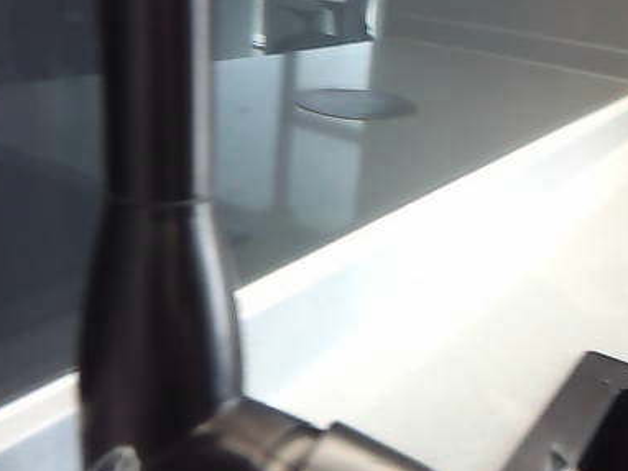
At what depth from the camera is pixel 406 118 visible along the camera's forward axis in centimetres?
45.4

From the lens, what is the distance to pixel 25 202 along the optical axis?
0.258 meters

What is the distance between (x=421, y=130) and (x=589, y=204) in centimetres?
25.6

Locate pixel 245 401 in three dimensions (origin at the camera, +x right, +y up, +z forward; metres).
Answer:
(-0.017, -0.043, 0.201)

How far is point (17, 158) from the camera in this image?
25.0 cm

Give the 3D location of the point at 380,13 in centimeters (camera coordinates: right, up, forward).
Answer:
(3.6, 12.2, 40.1)

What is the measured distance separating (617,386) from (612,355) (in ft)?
0.140

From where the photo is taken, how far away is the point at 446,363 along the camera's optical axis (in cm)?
39.4

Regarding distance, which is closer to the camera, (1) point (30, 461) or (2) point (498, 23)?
(1) point (30, 461)

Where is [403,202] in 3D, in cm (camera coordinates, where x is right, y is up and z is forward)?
(5.6, 2.1, 47.0)

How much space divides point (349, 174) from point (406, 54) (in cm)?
8.5

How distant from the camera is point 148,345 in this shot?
0.183 meters

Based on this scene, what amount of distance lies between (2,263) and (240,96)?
0.392ft

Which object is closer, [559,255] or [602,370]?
[602,370]

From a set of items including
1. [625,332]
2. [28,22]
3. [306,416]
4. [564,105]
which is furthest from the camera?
[564,105]

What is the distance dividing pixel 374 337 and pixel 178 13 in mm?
285

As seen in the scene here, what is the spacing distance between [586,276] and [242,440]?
0.382m

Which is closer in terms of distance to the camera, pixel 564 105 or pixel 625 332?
pixel 625 332

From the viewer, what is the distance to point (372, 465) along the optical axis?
16.7 cm

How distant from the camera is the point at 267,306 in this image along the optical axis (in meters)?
0.349

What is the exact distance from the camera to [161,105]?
0.167 m

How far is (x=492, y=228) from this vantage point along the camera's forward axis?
548 mm

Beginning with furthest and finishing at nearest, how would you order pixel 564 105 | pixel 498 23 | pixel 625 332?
pixel 564 105, pixel 498 23, pixel 625 332
